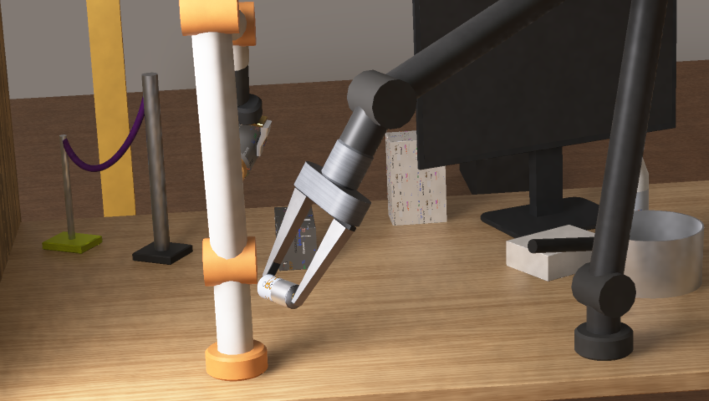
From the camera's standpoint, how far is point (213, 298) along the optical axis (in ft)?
9.71

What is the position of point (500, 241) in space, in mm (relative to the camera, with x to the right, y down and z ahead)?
(255, 72, 3188)

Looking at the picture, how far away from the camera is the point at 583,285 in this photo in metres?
2.63

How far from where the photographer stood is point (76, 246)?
3218 mm

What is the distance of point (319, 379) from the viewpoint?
2.60 meters

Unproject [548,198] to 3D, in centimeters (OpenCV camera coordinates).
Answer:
(34.9, -0.4, 328.7)

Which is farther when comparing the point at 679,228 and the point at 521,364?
the point at 679,228

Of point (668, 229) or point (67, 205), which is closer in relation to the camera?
point (668, 229)

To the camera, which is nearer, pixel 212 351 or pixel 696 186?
pixel 212 351

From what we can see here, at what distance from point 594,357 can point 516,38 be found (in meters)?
0.74

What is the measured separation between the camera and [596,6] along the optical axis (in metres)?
3.22

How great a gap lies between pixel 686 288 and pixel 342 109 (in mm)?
4180

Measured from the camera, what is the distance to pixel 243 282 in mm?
2591

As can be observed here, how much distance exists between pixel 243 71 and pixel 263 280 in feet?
1.85

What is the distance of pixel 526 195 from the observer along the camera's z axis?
136.22 inches

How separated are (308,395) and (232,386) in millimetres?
117

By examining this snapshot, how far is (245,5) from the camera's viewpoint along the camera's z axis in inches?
110.79

